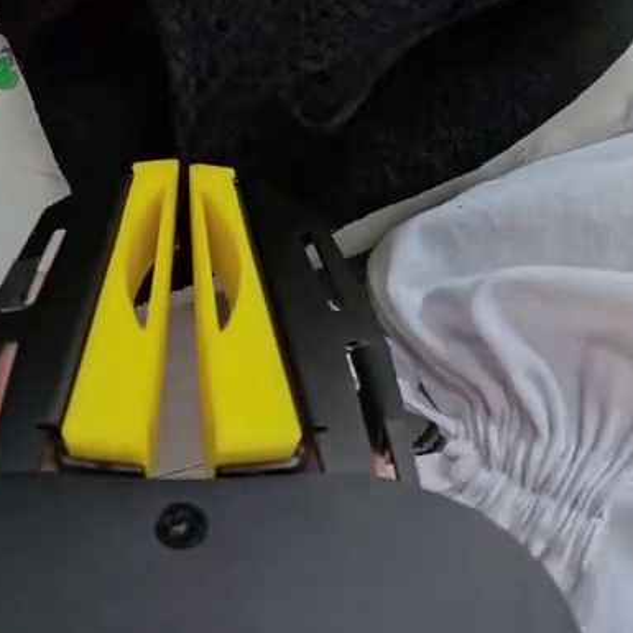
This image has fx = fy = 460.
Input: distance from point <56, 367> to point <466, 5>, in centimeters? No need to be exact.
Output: 32
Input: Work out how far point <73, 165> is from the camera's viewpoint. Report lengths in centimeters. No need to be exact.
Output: 21
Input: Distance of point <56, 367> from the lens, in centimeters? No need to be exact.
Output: 7
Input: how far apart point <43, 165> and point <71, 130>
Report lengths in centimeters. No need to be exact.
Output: 3
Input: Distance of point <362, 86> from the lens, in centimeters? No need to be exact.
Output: 24
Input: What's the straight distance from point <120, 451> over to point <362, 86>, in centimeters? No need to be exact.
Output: 24
